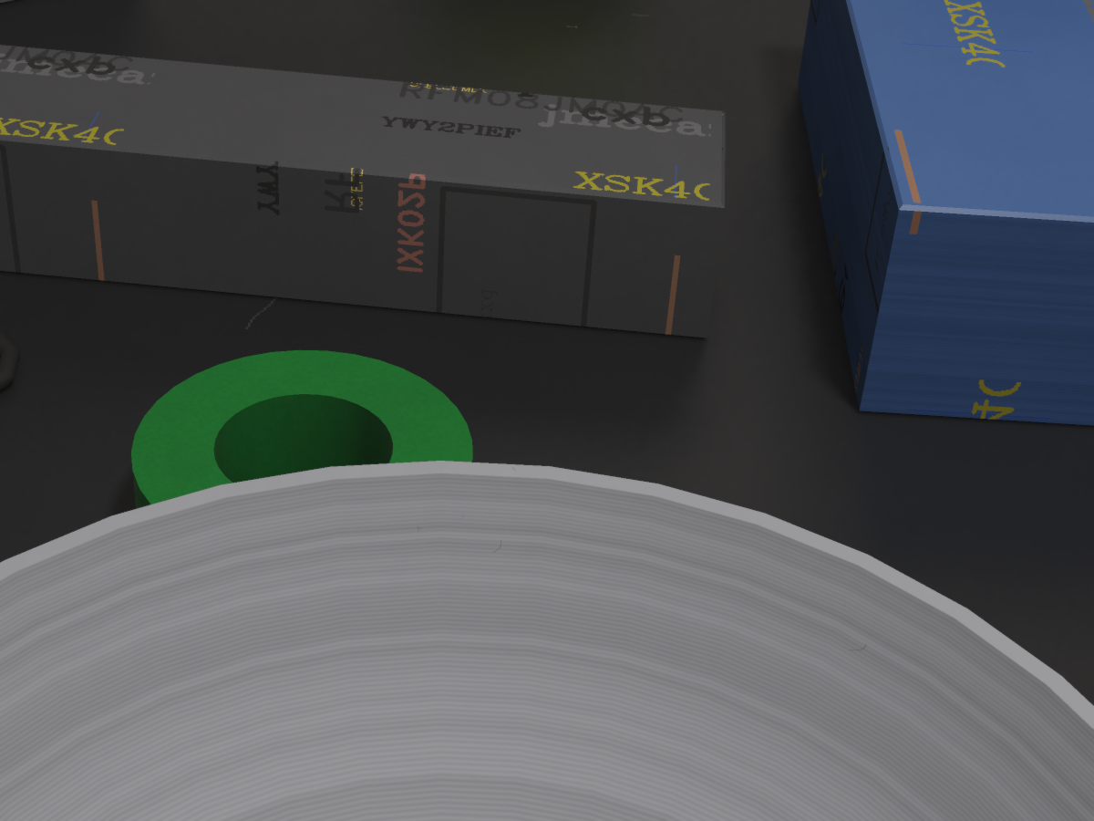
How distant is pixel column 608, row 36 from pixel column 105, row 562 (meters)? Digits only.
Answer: 0.305
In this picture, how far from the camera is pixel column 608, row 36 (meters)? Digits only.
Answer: 0.530
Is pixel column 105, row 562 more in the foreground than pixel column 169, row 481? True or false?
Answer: true
